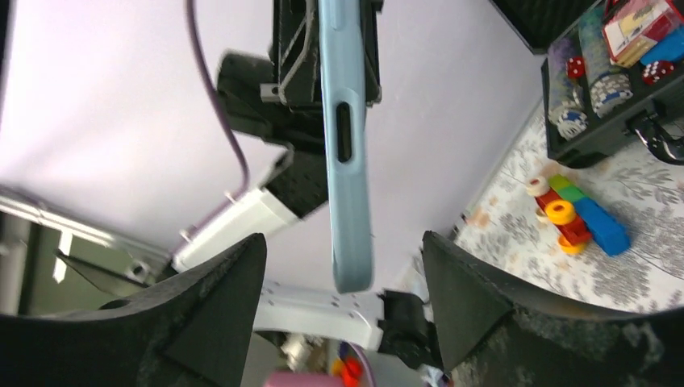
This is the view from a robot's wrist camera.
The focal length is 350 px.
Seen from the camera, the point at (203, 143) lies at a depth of 71.5 cm.
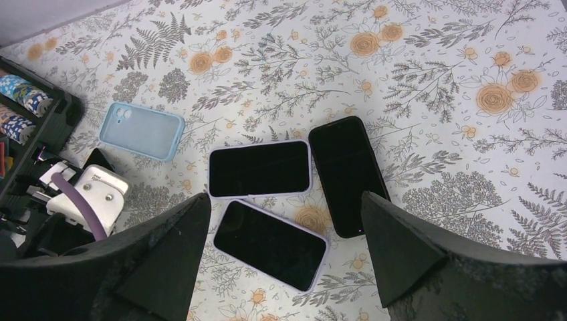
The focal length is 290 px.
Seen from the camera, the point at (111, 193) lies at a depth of 26.0 cm.
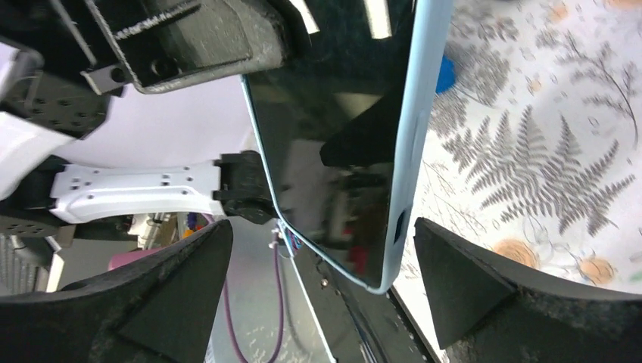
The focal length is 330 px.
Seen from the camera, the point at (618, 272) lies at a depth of 22.4 cm.
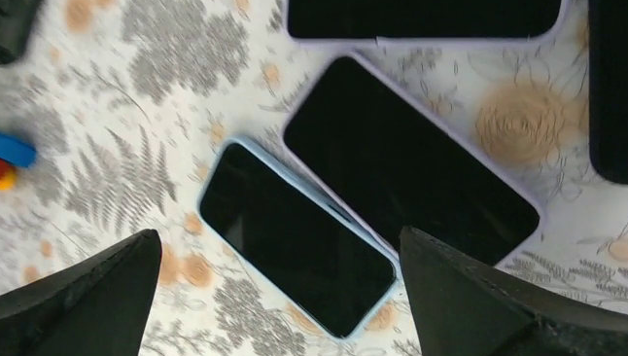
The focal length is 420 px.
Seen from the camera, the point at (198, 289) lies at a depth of 34.0 cm.
